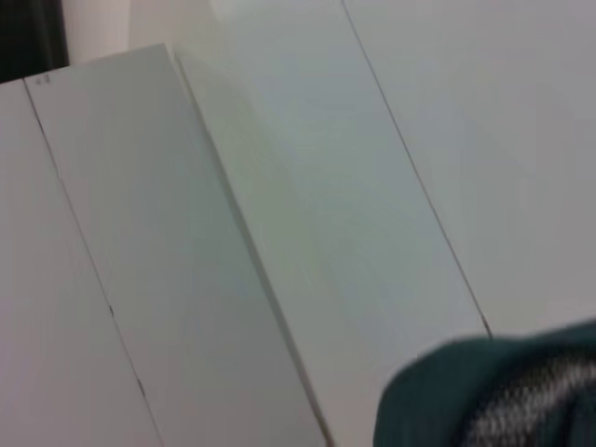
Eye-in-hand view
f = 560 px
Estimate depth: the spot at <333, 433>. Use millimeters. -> 1353 millimeters
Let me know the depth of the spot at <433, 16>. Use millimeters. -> 584 millimeters
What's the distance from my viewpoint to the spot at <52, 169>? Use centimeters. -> 152.3 centimeters
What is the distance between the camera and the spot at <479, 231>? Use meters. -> 0.626 meters
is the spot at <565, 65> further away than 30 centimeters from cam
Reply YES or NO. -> YES
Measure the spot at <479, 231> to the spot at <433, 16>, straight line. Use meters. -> 0.234 meters
